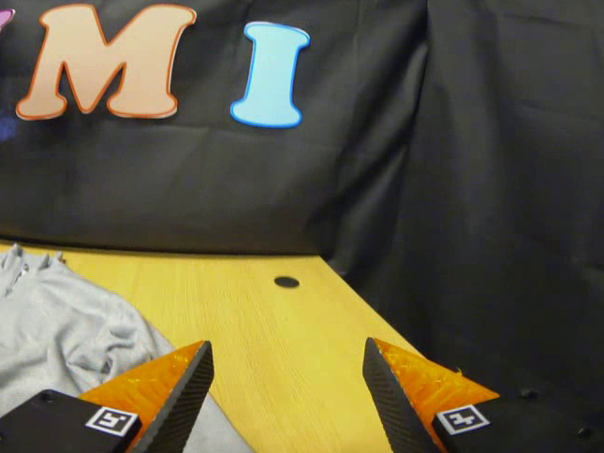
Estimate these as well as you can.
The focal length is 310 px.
From the camera's viewpoint, the closer of the surface at (171, 293) and the surface at (167, 426) is the surface at (167, 426).
Seen from the camera, the wooden table seen at (272, 333) lies at a depth of 0.438m.
The straight-line distance between the wooden table seen at (272, 333) and the surface at (167, 426) is 0.385m.
As the crow flies, the surface at (486, 184) to the surface at (127, 414) is 0.815m.
The surface at (169, 132) lies at roughly 0.599m from the camera.
The picture puts the surface at (486, 184) at a depth of 0.658m.
